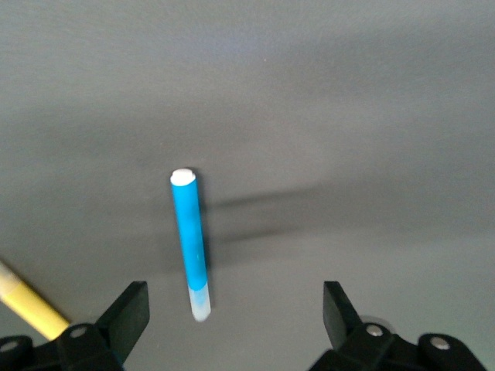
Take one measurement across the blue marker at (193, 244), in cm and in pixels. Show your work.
Actual size ≈ 1.5 cm
Endpoints: (181, 246), (203, 243)
Size in the image = √((203 − 181)² + (246 − 243)²) = 22 px
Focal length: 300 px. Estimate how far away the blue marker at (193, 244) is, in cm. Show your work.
Distance = focal length × actual size / size in the image = 300 × 1.5 / 22 = 20.5 cm
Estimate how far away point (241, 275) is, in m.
0.24
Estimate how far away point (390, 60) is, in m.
0.17
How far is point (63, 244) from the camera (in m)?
0.22
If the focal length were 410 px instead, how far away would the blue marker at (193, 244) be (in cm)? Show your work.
Distance = focal length × actual size / size in the image = 410 × 1.5 / 22 = 28.0 cm
